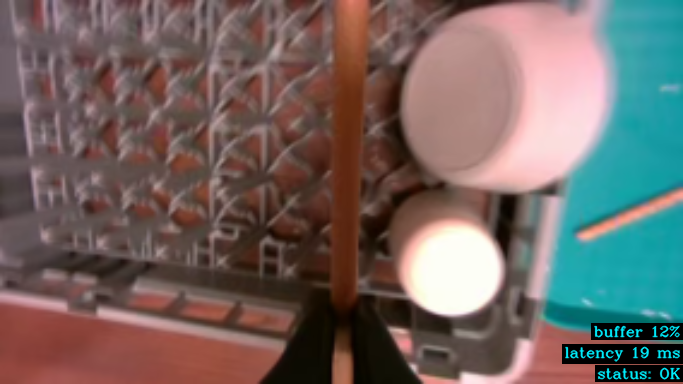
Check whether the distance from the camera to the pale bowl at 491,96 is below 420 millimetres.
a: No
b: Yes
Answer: b: Yes
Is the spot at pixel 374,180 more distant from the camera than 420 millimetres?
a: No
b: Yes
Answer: a: No
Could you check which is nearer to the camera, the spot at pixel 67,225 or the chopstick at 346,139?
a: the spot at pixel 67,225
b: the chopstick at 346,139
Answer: b: the chopstick at 346,139
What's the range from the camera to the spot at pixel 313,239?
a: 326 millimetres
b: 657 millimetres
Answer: a: 326 millimetres
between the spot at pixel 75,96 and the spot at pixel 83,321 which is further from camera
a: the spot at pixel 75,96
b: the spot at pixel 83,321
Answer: b: the spot at pixel 83,321
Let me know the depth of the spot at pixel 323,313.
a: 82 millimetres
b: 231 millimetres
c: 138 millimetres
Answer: a: 82 millimetres
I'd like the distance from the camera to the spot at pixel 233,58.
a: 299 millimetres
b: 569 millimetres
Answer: a: 299 millimetres
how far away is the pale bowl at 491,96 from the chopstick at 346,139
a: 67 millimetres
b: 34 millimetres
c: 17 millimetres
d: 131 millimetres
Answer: d: 131 millimetres
